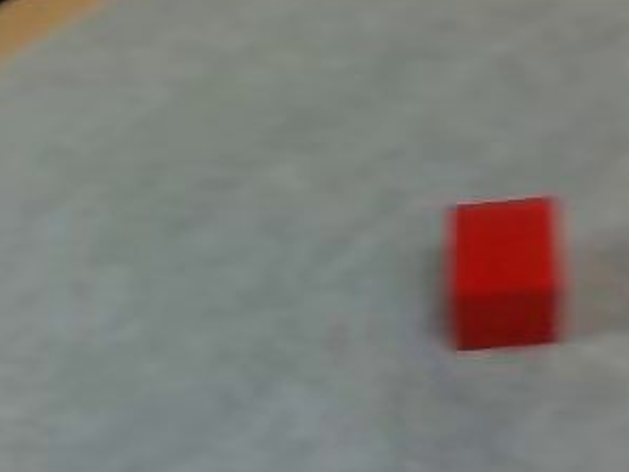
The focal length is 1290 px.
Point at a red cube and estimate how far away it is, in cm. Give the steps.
Pixel: (502, 247)
Edge pixels: (500, 199), (508, 346)
Apparent span = √((508 - 500)² + (346 - 199)²) = 147 px
True span ≈ 5.2 cm
Distance = focal length · true span / apparent span = 1290 · 5.2 / 147 = 45.6 cm
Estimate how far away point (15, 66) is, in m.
0.58
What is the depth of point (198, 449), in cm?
46.2
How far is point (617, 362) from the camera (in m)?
0.45
